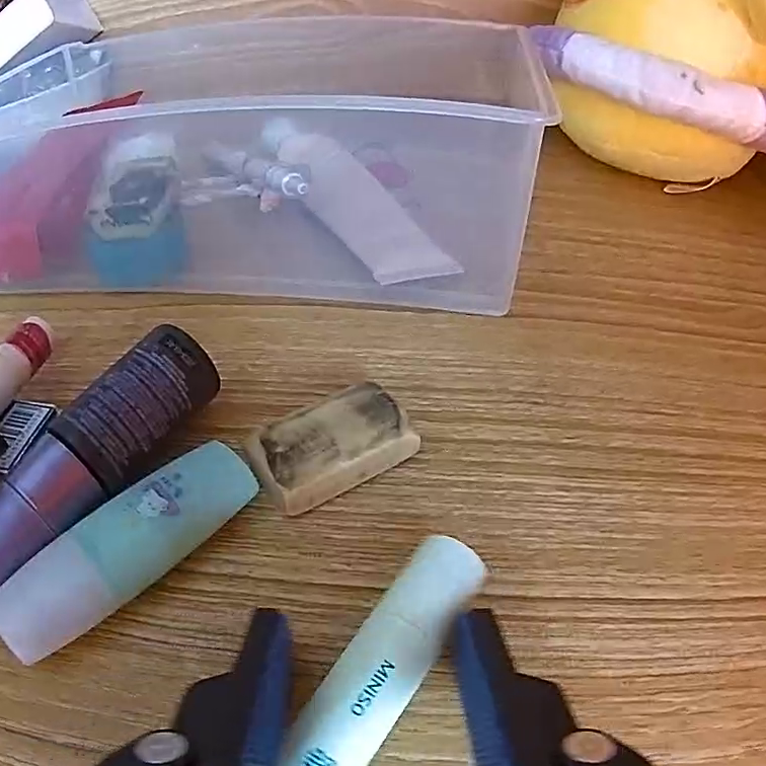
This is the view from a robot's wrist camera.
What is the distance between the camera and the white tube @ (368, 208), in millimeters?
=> The white tube @ (368, 208) sits about 175 mm away.
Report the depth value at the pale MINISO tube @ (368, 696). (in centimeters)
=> It's 11.1 cm away.
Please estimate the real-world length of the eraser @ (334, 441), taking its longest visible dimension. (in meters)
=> It measures roughly 0.040 m.
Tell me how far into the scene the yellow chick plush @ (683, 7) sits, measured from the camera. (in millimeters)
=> 181 mm, roughly.
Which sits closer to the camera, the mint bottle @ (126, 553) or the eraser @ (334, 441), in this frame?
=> The mint bottle.
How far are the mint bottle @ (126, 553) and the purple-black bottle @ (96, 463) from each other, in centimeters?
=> Around 2.5 cm, point to point.
